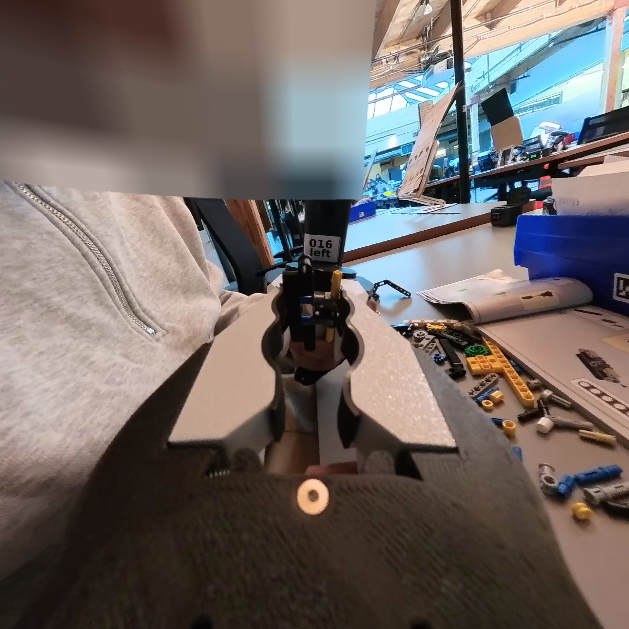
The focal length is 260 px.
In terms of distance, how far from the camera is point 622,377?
20.0cm

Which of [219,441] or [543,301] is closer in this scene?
[219,441]

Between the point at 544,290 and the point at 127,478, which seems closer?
the point at 127,478

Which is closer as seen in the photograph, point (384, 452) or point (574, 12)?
point (384, 452)

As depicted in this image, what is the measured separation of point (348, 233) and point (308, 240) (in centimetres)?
120.7

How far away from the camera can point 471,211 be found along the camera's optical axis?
967 mm

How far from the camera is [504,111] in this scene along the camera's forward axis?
2271 mm

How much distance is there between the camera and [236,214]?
1.930 m

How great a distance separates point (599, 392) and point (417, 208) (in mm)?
1686

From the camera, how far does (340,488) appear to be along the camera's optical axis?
0.168 feet

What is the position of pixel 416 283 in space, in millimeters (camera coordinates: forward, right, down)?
(519, 201, -60)

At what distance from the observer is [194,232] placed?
32.2 cm

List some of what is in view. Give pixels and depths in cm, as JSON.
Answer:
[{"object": "yellow axle", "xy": [336, 282], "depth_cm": 13.8}, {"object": "yellow beam", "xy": [507, 374], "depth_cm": 23.1}, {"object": "blue bin", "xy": [571, 245], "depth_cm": 29.8}, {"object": "black beam", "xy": [299, 306], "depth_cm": 13.7}]

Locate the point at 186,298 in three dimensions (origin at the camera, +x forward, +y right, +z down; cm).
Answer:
(27.1, -13.1, -1.7)

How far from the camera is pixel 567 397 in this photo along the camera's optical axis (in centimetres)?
19.8

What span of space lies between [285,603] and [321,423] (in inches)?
8.61

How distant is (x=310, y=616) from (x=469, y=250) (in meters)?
0.713

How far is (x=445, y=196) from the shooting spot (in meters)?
4.201
